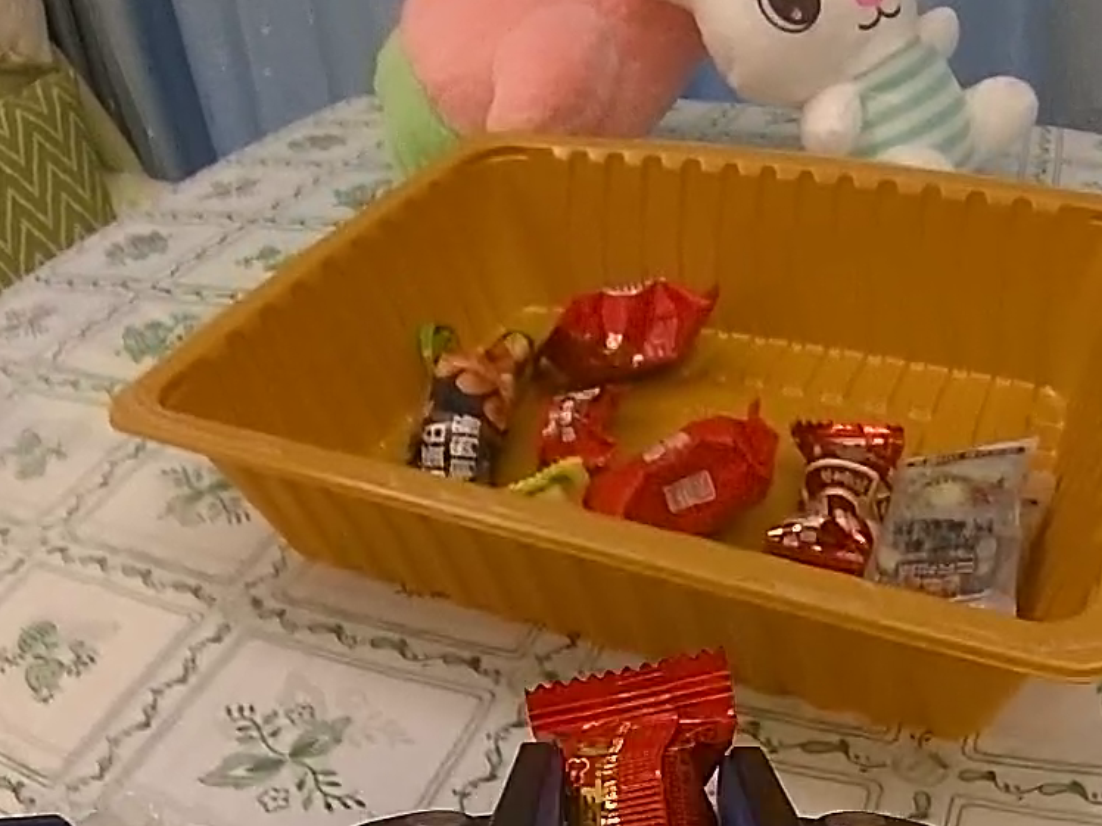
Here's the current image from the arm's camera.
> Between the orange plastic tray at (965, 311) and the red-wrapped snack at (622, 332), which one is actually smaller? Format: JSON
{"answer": "red-wrapped snack"}
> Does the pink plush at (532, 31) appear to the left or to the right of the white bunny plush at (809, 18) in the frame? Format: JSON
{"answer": "left"}
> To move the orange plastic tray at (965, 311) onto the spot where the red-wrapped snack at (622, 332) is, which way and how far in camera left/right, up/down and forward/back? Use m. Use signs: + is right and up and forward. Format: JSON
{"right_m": -0.116, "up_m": -0.009, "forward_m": 0.002}
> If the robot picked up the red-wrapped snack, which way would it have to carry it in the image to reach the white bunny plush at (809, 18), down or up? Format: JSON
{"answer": "up"}
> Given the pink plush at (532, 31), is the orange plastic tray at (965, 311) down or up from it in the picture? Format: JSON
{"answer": "down"}
